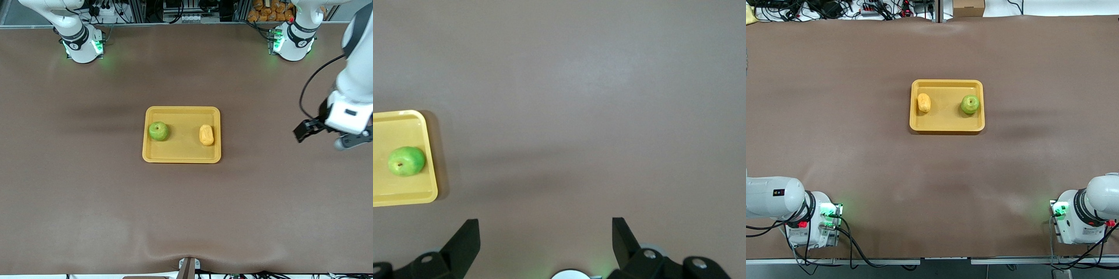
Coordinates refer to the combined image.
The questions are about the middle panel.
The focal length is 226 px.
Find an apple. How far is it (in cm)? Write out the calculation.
Pixel: (407, 160)
Endpoints: (407, 146), (407, 176)
Span in pixels = 176 - 146 = 30 px
Real span ~ 7.9 cm
Distance from the camera = focal length * real span / span in pixels = 226 * 7.9 / 30 = 59.5 cm
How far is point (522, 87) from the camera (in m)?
0.601
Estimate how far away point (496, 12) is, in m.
0.574
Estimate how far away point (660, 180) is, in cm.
62.3
